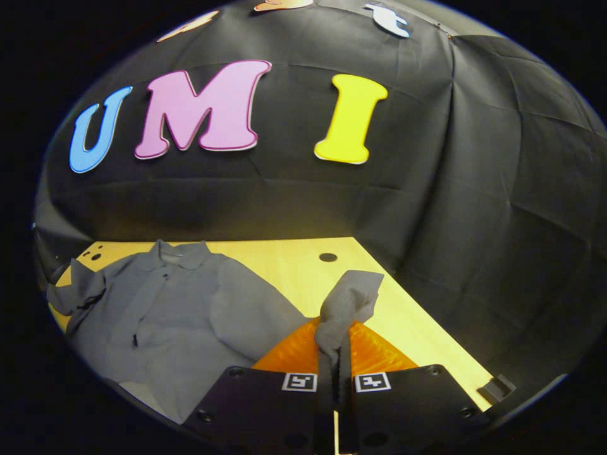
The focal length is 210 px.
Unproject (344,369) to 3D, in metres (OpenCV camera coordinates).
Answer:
(0.016, 0.074, 0.070)

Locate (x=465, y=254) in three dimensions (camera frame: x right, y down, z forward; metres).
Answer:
(0.488, 0.094, 0.472)

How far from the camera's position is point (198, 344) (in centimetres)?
24.4

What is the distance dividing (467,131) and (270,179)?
0.671 metres

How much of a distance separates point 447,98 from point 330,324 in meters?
0.854

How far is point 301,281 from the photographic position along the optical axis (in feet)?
1.480

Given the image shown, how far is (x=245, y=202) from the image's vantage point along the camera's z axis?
562mm

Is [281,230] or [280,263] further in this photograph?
[281,230]

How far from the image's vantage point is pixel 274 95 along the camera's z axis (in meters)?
0.404

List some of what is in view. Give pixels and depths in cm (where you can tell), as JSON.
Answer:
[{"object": "small dark block", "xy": [502, 386]}, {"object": "table", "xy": [303, 266], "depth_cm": 51.4}, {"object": "sleeve cuff", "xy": [349, 303]}]

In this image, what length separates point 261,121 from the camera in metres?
0.437

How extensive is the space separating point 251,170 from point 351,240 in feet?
1.358

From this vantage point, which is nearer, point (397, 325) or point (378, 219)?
point (397, 325)

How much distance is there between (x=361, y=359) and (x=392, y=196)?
2.163 ft

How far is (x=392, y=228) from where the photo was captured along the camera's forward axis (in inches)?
26.57

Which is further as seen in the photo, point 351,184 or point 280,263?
point 351,184

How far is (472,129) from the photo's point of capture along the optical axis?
1.379ft

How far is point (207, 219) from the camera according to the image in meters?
0.568
